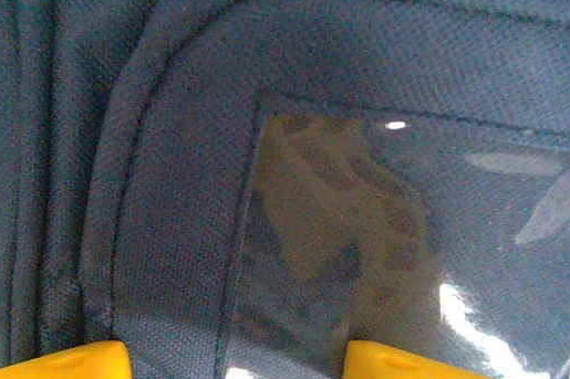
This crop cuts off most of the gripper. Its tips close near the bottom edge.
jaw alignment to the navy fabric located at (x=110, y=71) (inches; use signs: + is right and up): [-0.9, 2.3]
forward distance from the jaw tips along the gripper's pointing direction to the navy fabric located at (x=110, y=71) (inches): 0.5
